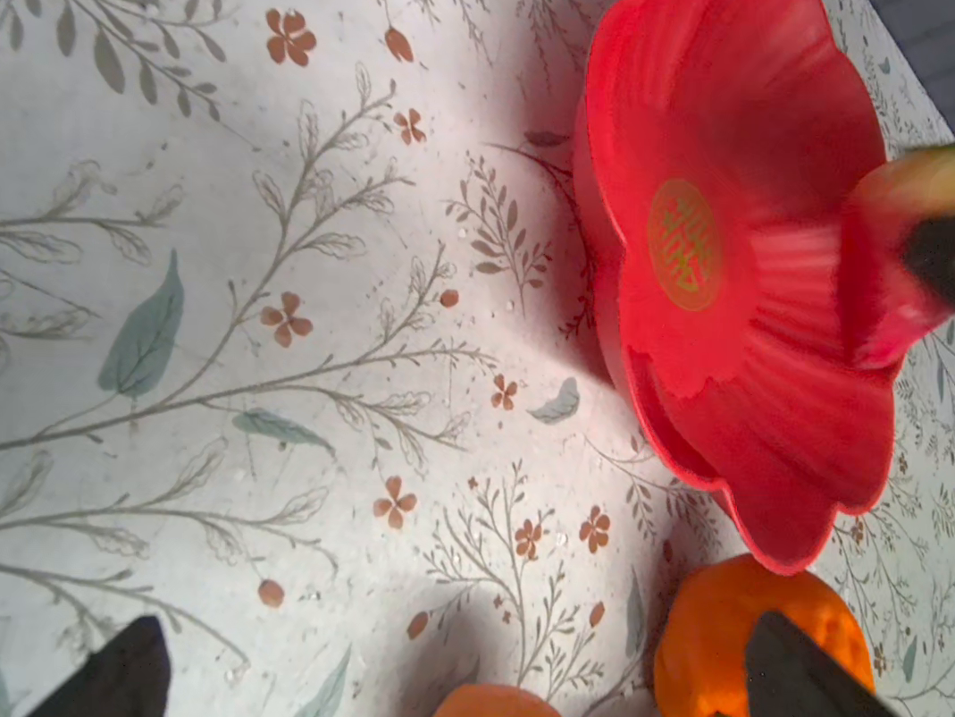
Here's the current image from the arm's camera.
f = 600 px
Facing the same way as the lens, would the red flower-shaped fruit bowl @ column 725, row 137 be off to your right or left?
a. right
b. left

a

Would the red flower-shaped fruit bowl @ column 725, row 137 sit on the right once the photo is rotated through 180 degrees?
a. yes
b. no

b

